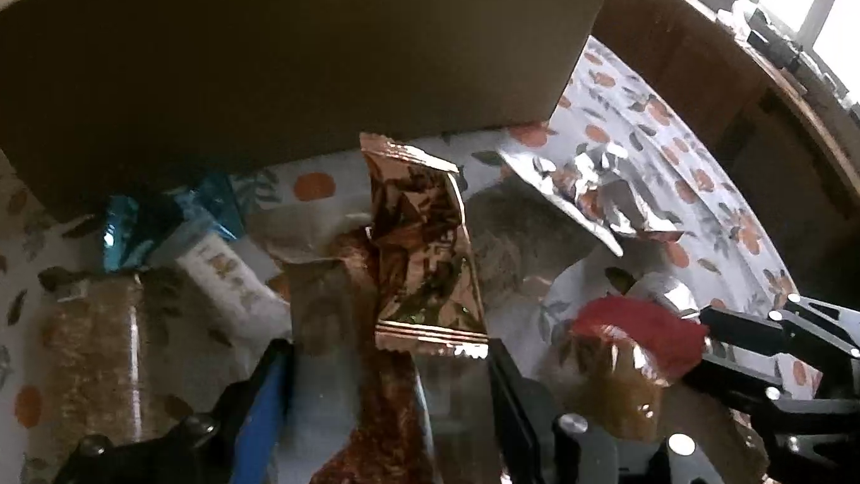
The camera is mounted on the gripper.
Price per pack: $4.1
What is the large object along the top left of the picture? It looks like a brown cardboard box.
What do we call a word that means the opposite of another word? It is called an antonym.
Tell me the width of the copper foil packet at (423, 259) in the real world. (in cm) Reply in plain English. To grasp the copper foil packet at (423, 259), the gripper must open about 2.8 centimeters.
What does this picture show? It shows robot grippers over a table with a patterned cloth, where various small wrapped packets lie in front of a cardboard box.
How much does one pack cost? $4.1
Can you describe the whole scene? Several shiny and clear packets are scattered on a white tablecloth printed with orange fruit and leaves. Black gripper parts reach in from the bottom and the right, and a big brown box stands behind the packets. A bright window is partly visible in the top right corner.
